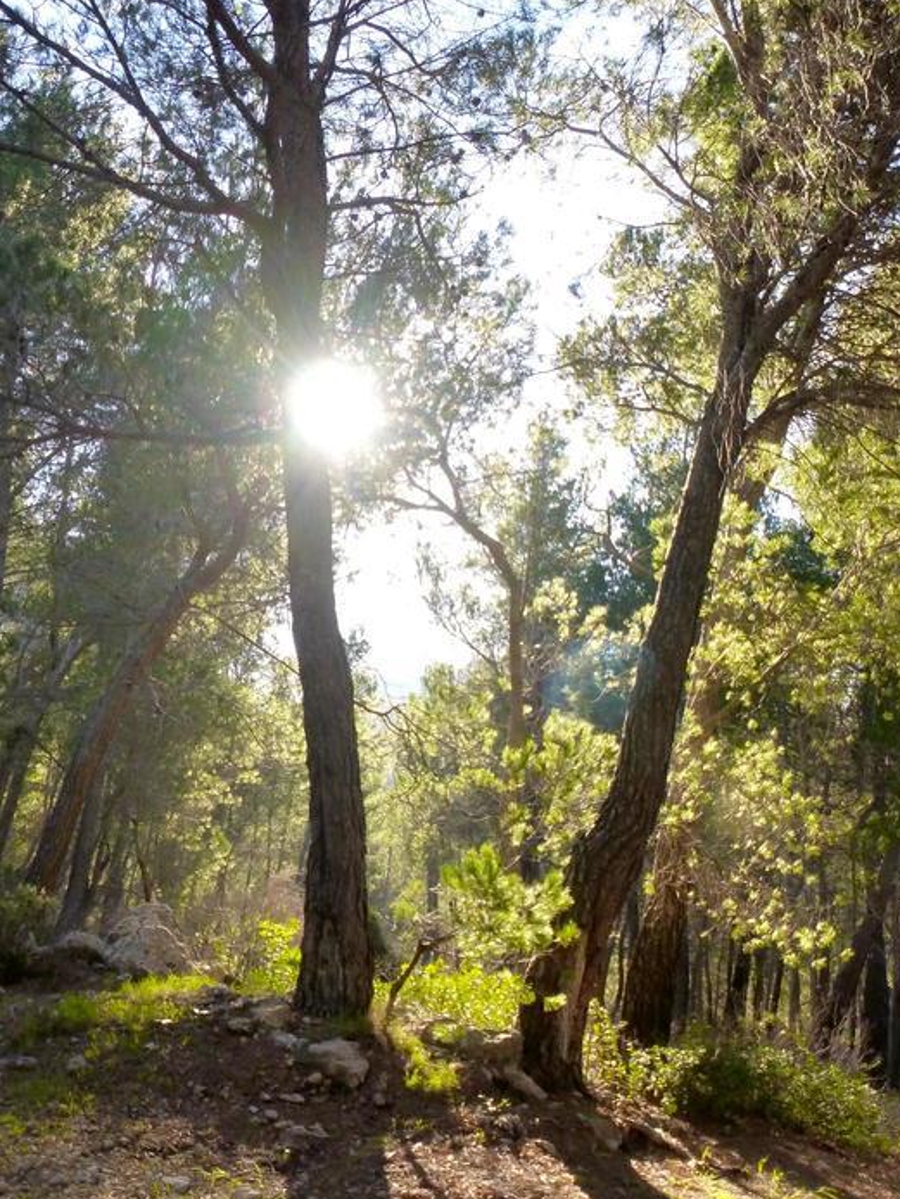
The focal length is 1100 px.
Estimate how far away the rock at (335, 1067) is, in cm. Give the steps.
Edge pixels: (304, 1048), (368, 1072)
Real span ≈ 33.7 cm
Span in pixels = √((368 - 304)² + (1072 - 1048)²) = 68 px
Depth = focal length × real span / span in pixels = 1100 × 33.7 / 68 = 545.1 cm
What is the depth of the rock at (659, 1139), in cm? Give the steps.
Edge pixels: (624, 1138), (692, 1151)
Real span ≈ 36.1 cm
Span in pixels = √((692 - 624)² + (1151 - 1138)²) = 69 px
Depth = focal length × real span / span in pixels = 1100 × 36.1 / 69 = 575.5 cm
